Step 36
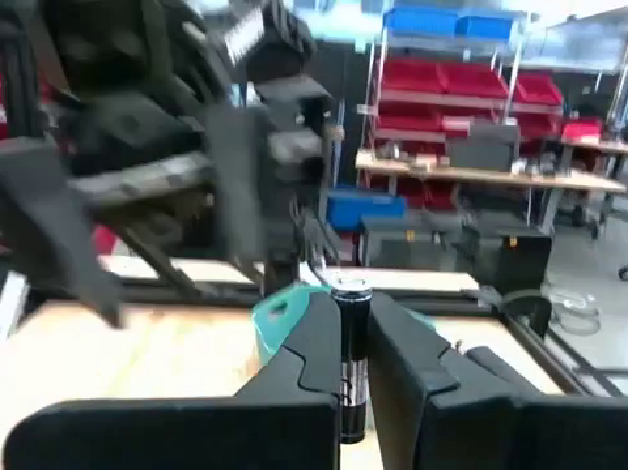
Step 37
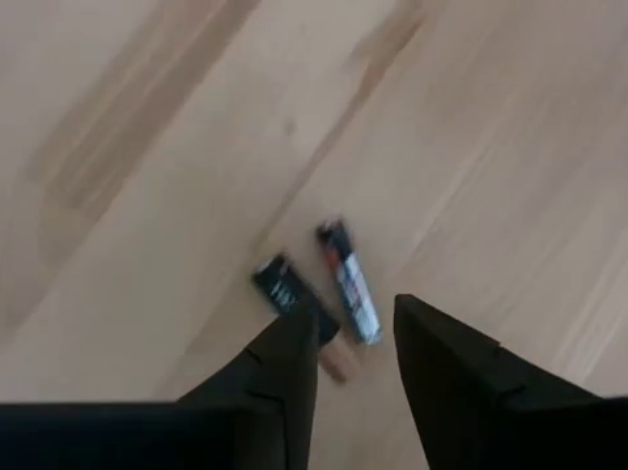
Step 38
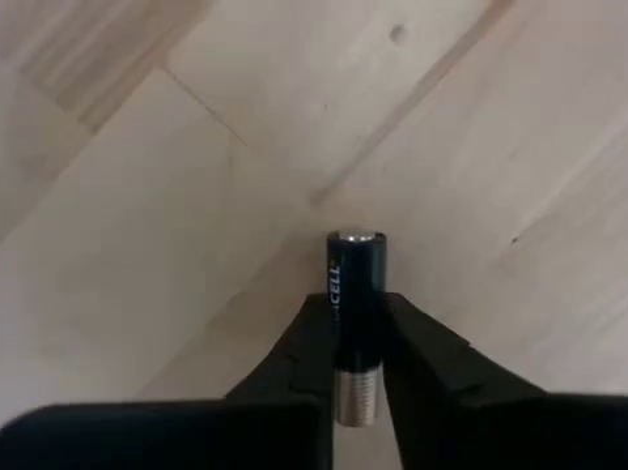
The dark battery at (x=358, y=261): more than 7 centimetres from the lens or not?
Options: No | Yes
Yes
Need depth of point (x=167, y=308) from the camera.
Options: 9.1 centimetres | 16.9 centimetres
9.1 centimetres
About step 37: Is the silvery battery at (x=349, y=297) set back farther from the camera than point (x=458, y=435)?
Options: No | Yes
Yes
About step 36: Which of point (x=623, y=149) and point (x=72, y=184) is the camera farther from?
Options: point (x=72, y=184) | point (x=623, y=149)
point (x=623, y=149)
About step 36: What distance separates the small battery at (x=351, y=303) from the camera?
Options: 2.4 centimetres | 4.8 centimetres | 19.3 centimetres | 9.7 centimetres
9.7 centimetres
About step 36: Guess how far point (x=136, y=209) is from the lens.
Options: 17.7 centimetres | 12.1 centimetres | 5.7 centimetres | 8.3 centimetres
17.7 centimetres
